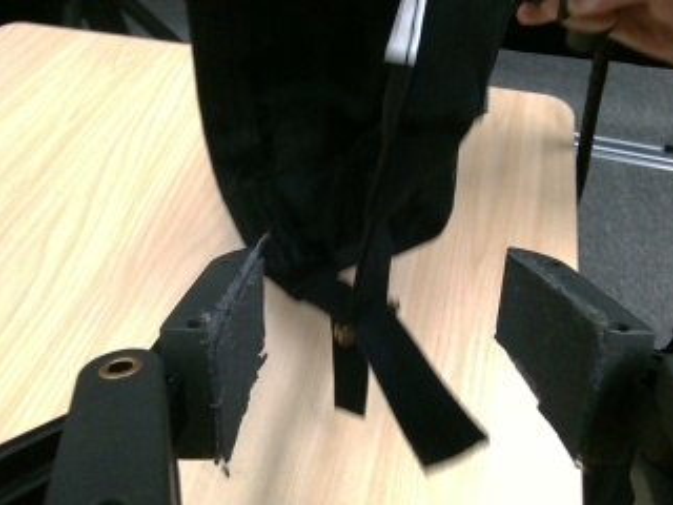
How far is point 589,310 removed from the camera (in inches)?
2.88

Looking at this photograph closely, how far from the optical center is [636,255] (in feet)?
3.56

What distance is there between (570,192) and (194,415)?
1.121ft

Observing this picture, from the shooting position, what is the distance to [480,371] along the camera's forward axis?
26.7cm

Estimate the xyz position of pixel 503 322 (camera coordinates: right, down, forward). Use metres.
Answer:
(0.039, 0.016, 0.104)

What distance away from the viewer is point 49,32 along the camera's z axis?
18.94 inches

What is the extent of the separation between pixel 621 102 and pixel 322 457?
1.58 metres

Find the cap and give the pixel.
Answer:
[318,127]

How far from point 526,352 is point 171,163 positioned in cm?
33.9

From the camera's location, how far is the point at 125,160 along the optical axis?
371mm

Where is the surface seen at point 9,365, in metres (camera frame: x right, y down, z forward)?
(-0.198, 0.068, 0.277)

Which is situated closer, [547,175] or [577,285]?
[577,285]

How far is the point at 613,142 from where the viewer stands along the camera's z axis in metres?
1.30

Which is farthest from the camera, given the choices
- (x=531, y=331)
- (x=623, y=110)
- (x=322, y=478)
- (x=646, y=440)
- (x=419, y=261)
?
(x=623, y=110)

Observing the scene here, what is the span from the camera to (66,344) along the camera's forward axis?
0.930 ft

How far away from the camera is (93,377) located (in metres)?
0.06

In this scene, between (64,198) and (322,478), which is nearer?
(322,478)

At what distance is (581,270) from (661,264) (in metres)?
0.19
